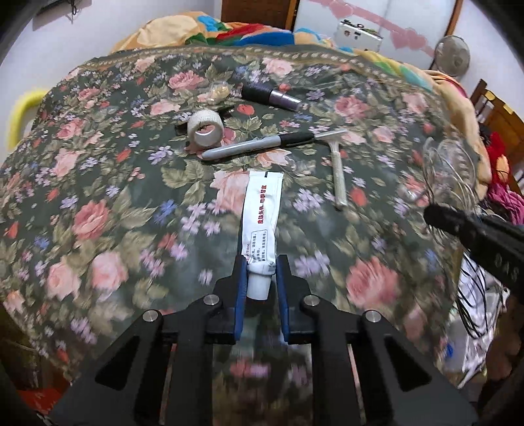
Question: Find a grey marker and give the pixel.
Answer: (x=255, y=146)

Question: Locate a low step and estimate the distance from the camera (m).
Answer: Can't see any low step.

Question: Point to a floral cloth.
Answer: (x=98, y=197)

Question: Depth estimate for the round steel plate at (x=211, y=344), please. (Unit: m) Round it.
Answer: Can't see any round steel plate.

